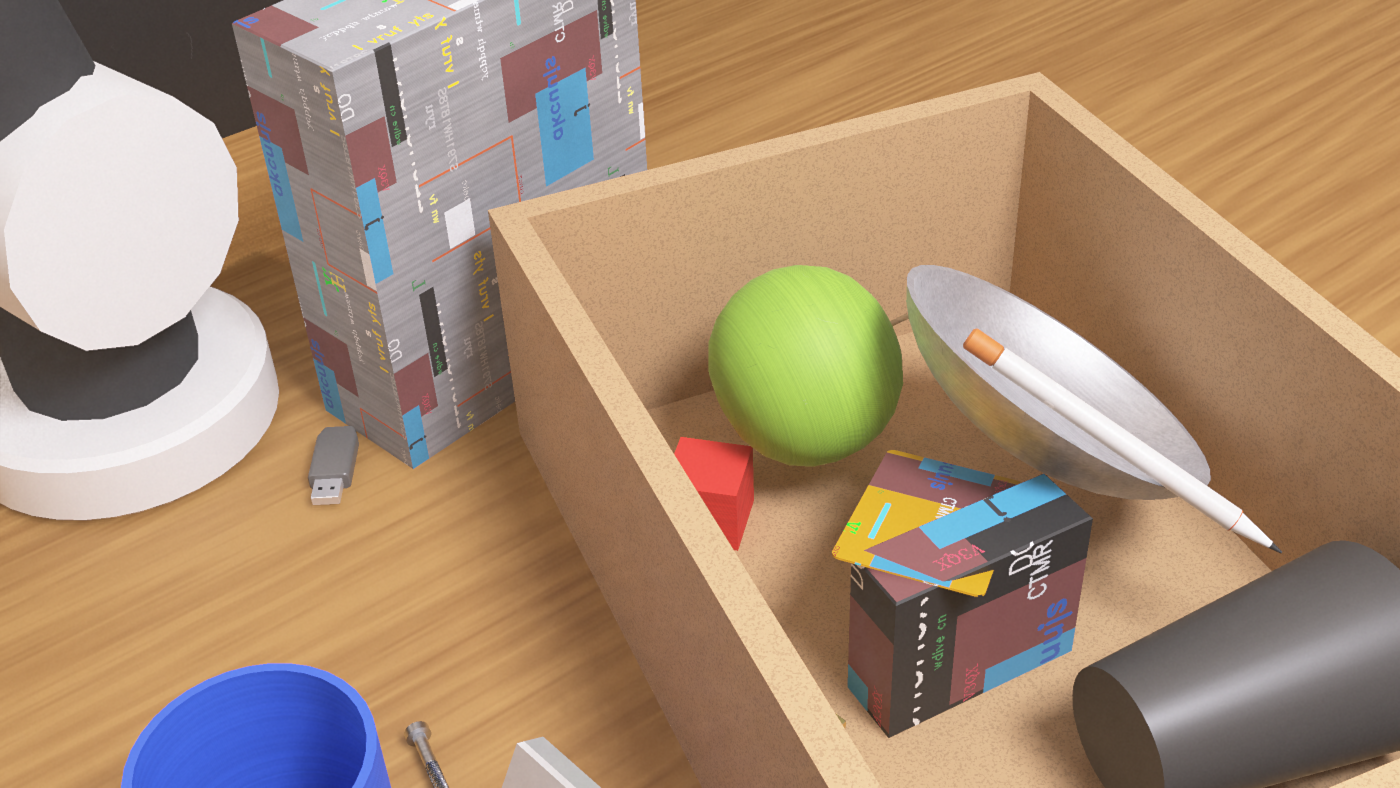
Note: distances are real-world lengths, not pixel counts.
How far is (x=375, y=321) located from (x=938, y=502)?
244 millimetres

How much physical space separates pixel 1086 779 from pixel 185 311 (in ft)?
1.33

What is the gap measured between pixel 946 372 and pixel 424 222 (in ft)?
0.74

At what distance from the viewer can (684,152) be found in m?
0.92

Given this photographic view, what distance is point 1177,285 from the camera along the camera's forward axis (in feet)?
2.12

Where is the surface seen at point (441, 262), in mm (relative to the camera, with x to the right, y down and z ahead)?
(-108, -55, 672)

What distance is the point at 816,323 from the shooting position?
2.034 feet

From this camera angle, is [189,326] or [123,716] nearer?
[123,716]

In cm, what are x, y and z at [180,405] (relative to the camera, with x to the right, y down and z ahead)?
(-22.6, 0.5, 69.9)

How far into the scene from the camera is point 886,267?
0.74 m

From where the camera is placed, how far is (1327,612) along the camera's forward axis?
529 millimetres

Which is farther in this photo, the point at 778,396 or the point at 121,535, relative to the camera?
the point at 121,535

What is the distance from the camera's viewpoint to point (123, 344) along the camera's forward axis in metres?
0.66

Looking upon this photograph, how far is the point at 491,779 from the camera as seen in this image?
580mm

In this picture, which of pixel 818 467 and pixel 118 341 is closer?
pixel 118 341

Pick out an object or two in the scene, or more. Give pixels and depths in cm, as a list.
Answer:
- plug (332, 464): 70.4 cm
- box (961, 634): 56.8 cm

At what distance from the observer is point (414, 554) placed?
67.2 cm

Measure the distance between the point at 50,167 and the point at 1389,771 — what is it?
0.49 metres
